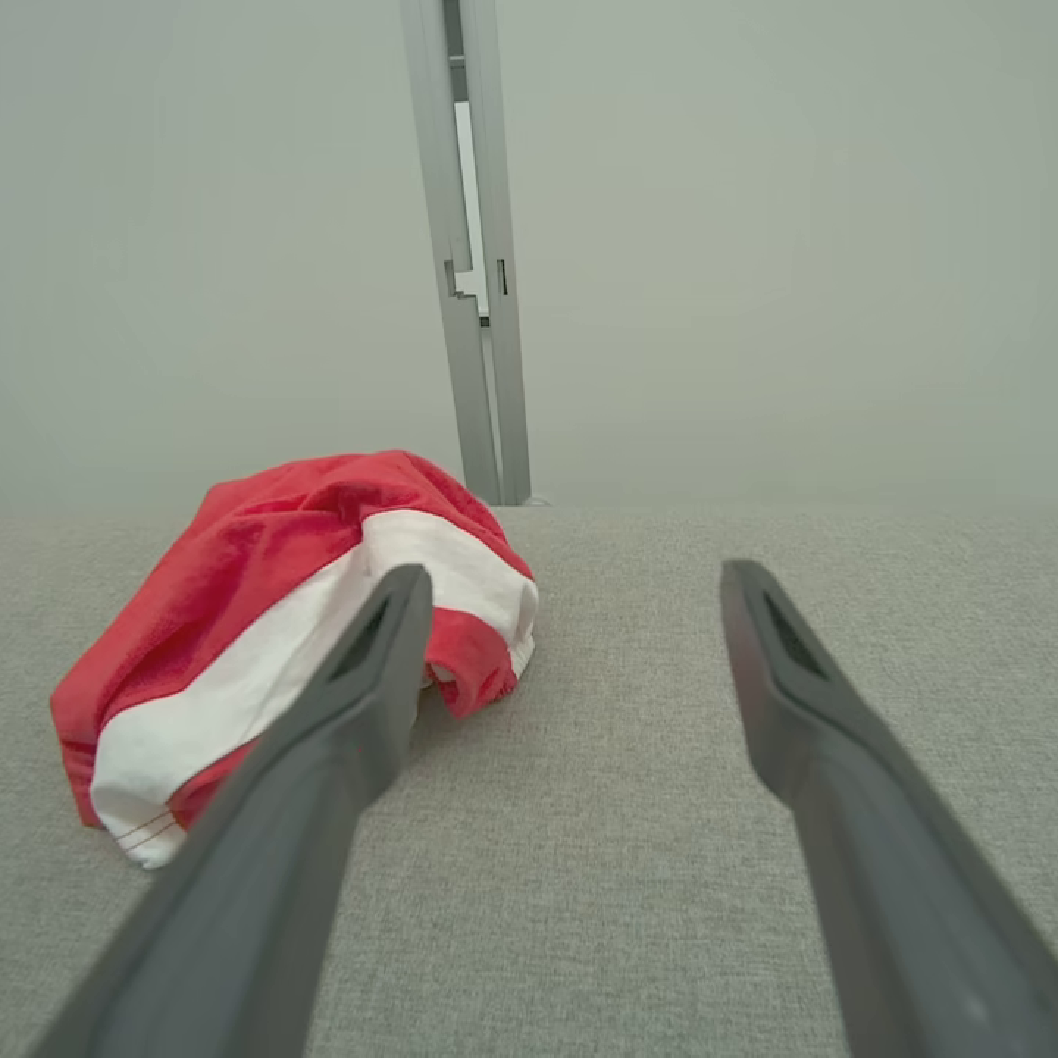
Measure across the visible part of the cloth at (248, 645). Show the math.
Actual span ≈ 17.6 cm
Opposite edges: (59, 738), (496, 525)
Span in pixels = √((496 - 59)² + (738 - 525)²) = 486 px
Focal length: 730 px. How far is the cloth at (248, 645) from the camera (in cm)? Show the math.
Distance from the camera = focal length · actual span / span in pixels = 730 · 17.6 / 486 = 26.4 cm
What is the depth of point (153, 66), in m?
0.676
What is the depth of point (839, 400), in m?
0.735
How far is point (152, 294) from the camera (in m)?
0.775
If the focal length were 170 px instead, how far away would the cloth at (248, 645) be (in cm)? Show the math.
Distance from the camera = focal length · actual span / span in pixels = 170 · 17.6 / 486 = 6.2 cm
